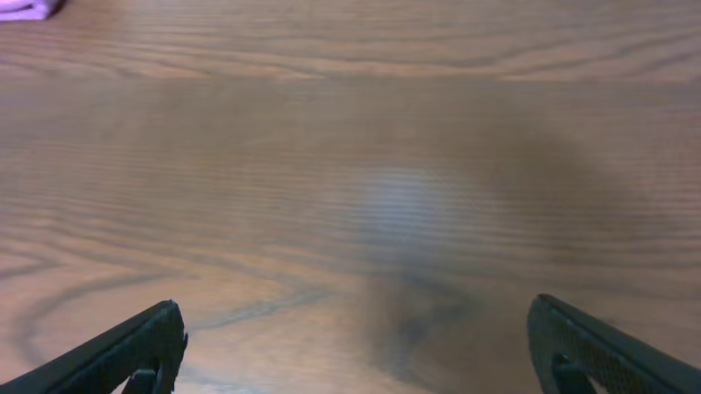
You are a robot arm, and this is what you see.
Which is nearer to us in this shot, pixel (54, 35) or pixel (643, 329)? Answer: pixel (643, 329)
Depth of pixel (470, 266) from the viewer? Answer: 21.4 cm
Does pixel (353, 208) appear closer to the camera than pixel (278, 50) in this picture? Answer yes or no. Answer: yes
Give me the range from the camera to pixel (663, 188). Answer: 22.3 cm
